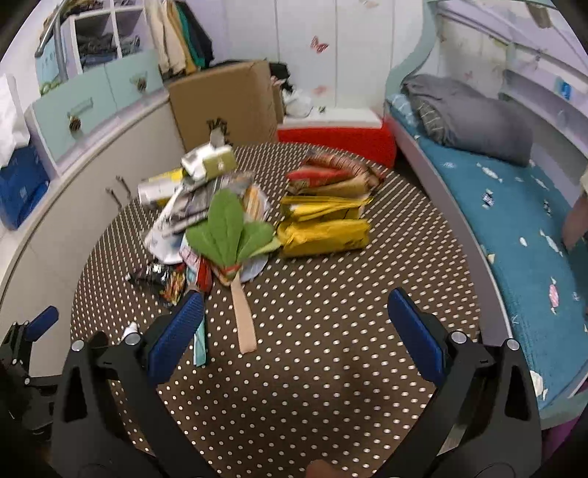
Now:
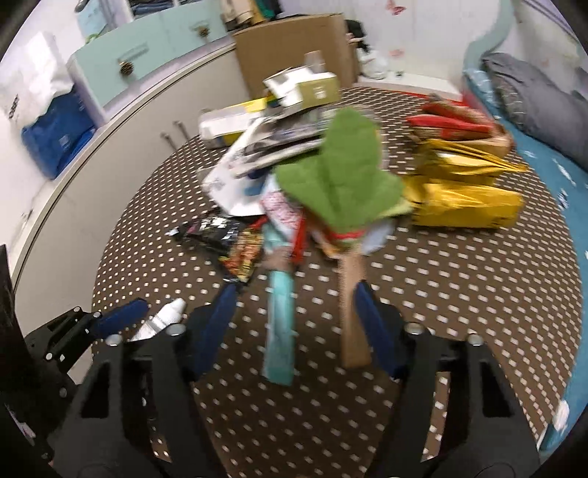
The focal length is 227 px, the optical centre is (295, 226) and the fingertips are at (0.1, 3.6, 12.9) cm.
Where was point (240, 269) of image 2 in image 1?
[172, 298]
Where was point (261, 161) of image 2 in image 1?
[177, 227]
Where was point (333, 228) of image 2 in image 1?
[221, 267]
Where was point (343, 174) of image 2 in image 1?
[221, 234]
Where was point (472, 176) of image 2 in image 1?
[318, 217]
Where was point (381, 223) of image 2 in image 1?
[259, 258]
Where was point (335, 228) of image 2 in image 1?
[222, 267]
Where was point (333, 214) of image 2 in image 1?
[219, 258]
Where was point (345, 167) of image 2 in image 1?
[222, 229]
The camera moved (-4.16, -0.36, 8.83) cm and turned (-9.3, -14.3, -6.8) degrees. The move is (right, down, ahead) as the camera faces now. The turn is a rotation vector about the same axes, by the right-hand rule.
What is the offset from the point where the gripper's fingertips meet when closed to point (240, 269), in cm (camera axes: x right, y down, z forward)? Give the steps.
Match in image 1: (172, 298)
Lens distortion: too large to triangulate
Depth ≈ 15.3 cm
Right of the camera = (x - centre x) * depth / focal length = (240 - 295) * 15.3 / 227 = -3.7 cm
Down from the camera = (y - centre y) * depth / focal length = (269 - 226) * 15.3 / 227 = 2.9 cm
From the fingertips = (right, down, depth) - fingertips = (-3.7, 2.9, 15.3) - (0.1, 3.6, 12.9) = (-3.8, -0.7, 2.4) cm
Is that point where the fingertips would close? no
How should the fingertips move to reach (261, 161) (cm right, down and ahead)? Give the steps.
Match in image 1: (177, 227)
Lens distortion: large, but it has little effect on this depth
Corrected for the turn = (177, 227) rotated by (9.3, 14.3, 6.8) degrees = (243, 181)
Disparity in y = 181 - 161 = 20 px
Pixels from centre = 181 - 226 = -45 px
Depth = (focal length * move down - pixels from centre * move ahead) / disparity = (227 * (-0.36) - (-45) * 8.83) / 20 = (-81.72 - (-397.35)) / 20 = 315.63 / 20 = 15.8 cm
Right of the camera ≈ -2.5 cm
Down from the camera ≈ -4.7 cm
From the fingertips = (right, down, depth) - fingertips = (-2.5, -4.7, 15.8) - (0.1, 3.6, 12.9) = (-2.6, -8.3, 2.9) cm
Is that point where the fingertips would close? no
